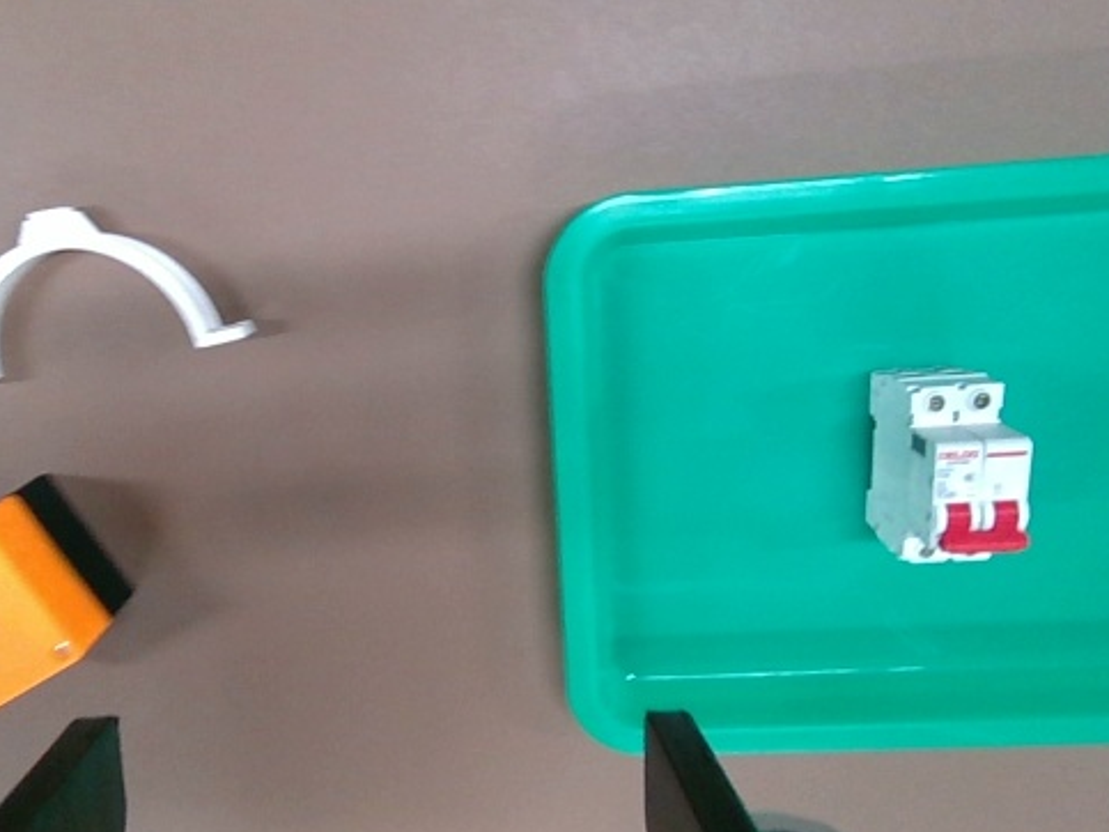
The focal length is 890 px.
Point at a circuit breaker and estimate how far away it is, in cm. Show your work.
Position in the image: (949, 470)
Endpoints: (949, 371), (949, 559)
Size in the image = 559 - 371 = 188 px
Real size ≈ 7.6 cm
Depth = focal length · real size / size in the image = 890 · 7.6 / 188 = 36.0 cm
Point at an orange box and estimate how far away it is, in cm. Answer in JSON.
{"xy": [5, 603], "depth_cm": 38.7}
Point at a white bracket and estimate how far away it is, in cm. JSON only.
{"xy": [51, 230], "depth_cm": 39.4}
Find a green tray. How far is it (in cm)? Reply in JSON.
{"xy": [724, 320], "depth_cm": 39.3}
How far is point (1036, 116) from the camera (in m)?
0.36
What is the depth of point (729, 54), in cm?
36.6
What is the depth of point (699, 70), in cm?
36.8
